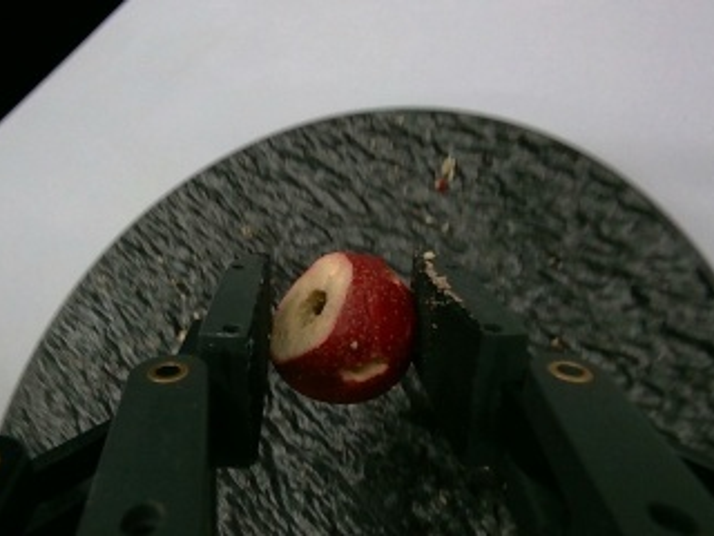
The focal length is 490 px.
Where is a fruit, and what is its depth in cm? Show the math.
Position in the image: (344, 316)
Edge pixels: (332, 400), (356, 252)
Size in the image = √((356 - 332)² + (400 - 252)²) = 150 px
True size ≈ 3.0 cm
Distance from the camera = focal length · true size / size in the image = 490 · 3.0 / 150 = 9.8 cm
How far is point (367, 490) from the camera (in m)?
0.119
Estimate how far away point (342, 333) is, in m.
0.090
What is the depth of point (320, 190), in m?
0.180
